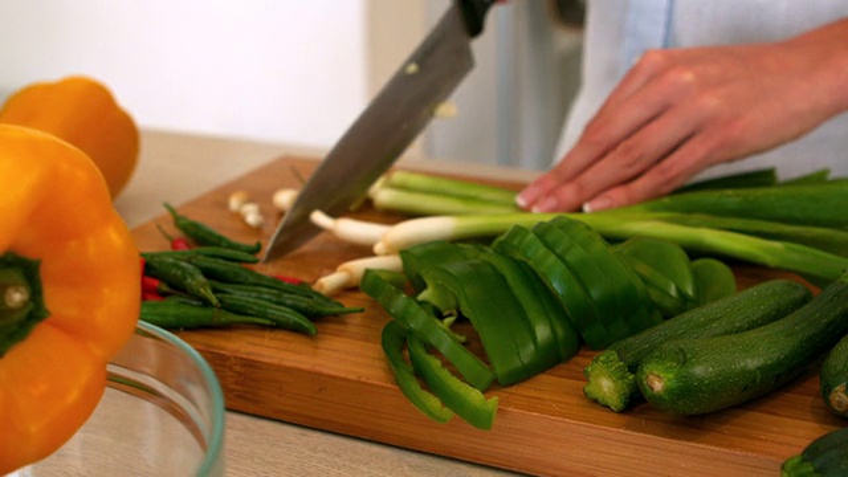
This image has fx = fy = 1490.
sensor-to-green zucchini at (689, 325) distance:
85.7 cm.
